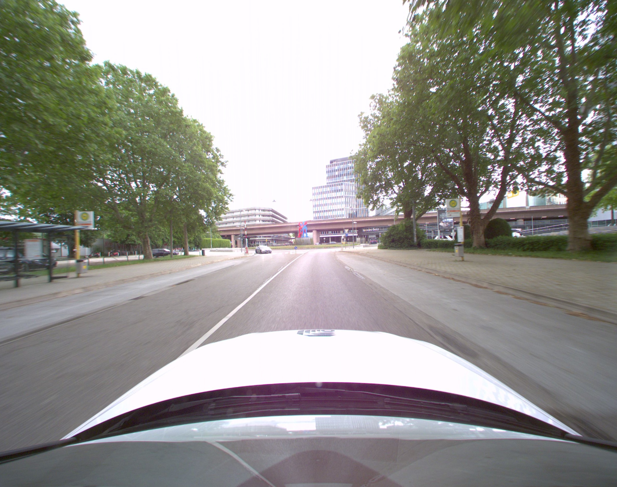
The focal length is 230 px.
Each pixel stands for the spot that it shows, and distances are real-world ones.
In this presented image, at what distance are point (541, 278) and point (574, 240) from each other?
9.14m

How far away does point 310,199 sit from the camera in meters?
30.6

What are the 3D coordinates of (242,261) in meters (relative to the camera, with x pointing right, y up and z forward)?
(-7.44, -2.00, 24.41)

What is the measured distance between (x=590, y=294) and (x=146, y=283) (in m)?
14.9

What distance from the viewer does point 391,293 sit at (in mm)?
6882

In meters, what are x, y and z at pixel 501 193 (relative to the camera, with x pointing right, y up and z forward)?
(15.84, 4.04, 19.41)

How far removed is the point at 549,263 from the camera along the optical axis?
1015 centimetres

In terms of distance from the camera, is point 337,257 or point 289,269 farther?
point 337,257

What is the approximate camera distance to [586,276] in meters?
6.68

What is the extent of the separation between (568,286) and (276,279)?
29.1 ft

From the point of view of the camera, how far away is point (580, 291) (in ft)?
16.9

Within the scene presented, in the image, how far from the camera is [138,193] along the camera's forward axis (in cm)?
2116

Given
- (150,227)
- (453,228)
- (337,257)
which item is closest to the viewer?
(337,257)

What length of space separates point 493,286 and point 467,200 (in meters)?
16.3

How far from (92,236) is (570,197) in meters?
56.3

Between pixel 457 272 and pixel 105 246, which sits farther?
pixel 105 246

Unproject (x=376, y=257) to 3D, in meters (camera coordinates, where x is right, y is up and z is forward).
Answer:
(5.44, -1.34, 19.73)

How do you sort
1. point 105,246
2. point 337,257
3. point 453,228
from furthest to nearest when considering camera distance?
1. point 105,246
2. point 453,228
3. point 337,257

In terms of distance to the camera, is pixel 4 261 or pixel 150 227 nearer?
pixel 4 261

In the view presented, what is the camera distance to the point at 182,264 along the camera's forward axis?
18.9m

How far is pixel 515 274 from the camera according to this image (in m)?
7.75

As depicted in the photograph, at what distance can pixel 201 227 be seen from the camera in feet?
117

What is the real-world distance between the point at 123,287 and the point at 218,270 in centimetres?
603
